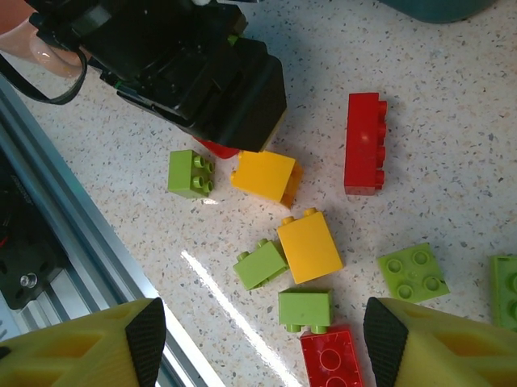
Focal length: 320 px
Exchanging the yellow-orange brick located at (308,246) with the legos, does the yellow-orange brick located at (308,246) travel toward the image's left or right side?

Right

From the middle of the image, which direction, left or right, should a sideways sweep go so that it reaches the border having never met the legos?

Left

